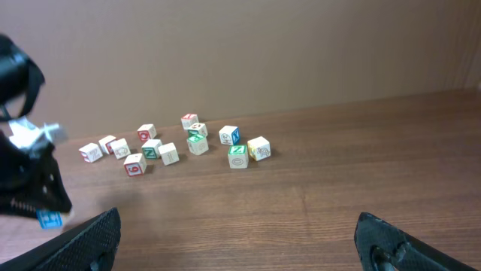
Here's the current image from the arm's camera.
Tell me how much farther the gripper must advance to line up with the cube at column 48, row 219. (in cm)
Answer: 18.4 cm
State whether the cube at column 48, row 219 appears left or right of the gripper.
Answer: left
